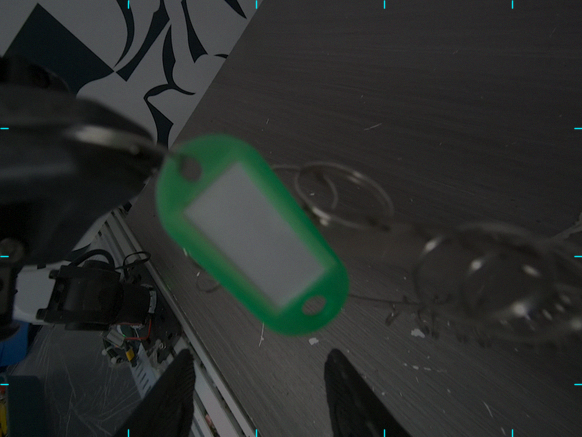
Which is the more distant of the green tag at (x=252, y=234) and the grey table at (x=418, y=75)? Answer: It would be the grey table.
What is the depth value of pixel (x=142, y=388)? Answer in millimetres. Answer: I'd estimate 356 mm.
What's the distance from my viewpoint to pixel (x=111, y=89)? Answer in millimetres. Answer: The depth is 490 mm.
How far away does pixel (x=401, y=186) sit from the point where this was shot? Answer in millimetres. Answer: It's roughly 306 mm from the lens.
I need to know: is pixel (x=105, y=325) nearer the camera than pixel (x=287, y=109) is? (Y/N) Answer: Y
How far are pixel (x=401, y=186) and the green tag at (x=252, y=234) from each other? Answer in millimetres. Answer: About 295 mm apart.
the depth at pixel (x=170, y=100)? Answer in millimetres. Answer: It's about 586 mm away.
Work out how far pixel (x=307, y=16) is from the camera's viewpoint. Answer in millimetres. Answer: The camera is 500 mm from pixel (x=307, y=16).
